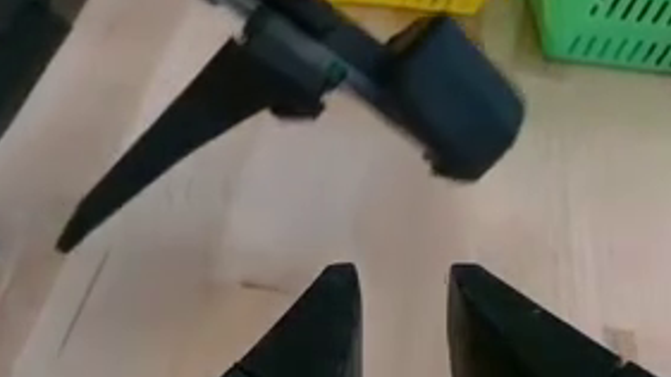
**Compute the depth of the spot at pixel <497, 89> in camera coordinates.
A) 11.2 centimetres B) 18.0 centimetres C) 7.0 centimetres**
B

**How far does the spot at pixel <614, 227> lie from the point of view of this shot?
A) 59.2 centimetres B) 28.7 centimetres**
B

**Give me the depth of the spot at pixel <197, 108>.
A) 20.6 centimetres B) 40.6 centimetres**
A

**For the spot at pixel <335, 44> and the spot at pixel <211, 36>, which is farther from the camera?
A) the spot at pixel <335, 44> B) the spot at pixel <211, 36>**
B

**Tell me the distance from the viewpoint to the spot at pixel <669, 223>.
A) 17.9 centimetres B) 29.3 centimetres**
B

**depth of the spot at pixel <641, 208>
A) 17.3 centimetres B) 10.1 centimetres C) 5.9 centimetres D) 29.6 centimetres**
D

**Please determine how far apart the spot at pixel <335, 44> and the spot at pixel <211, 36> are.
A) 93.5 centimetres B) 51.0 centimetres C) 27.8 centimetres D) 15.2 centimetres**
D

